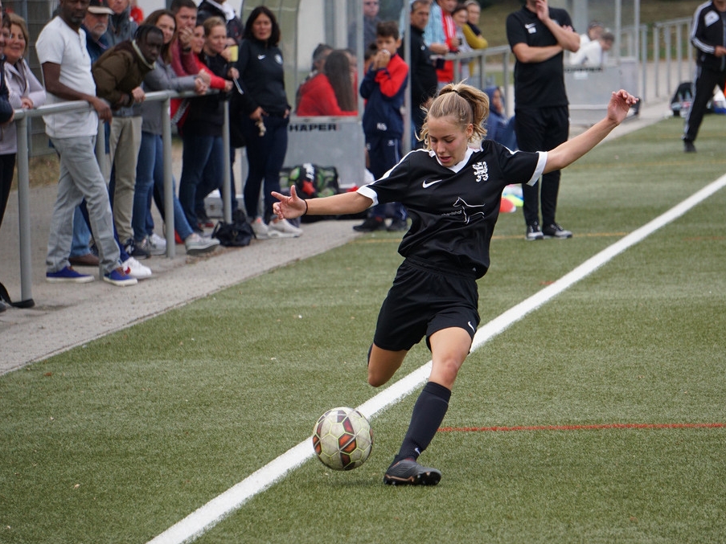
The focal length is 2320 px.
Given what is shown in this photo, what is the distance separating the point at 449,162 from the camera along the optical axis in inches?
403

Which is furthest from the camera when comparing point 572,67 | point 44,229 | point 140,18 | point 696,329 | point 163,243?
point 572,67

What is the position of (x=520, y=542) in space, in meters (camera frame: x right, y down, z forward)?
(0.56, 0.96, 8.19)

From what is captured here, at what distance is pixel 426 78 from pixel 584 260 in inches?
303

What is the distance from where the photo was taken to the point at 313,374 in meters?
13.3

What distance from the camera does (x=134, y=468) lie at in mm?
10161

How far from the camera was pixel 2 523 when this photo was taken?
8.93 metres

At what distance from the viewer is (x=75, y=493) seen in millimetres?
9560

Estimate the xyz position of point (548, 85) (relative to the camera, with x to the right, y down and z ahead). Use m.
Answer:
(1.73, -1.74, 21.62)

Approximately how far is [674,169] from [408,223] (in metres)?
7.11

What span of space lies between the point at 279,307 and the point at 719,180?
1291cm

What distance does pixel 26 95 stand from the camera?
59.2ft

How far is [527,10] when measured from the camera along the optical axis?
2184cm

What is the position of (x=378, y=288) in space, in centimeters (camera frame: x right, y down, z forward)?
(12, 13, 1825)

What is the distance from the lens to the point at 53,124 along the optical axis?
1801 cm

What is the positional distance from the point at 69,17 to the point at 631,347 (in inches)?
238

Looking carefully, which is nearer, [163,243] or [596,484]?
[596,484]

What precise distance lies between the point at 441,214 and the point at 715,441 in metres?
1.59

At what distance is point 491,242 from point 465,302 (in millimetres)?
12358

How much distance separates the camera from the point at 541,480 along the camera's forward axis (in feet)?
31.3

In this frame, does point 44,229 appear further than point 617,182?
No

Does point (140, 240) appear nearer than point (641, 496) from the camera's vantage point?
No

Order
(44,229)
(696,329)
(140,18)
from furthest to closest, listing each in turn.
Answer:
(140,18) → (44,229) → (696,329)
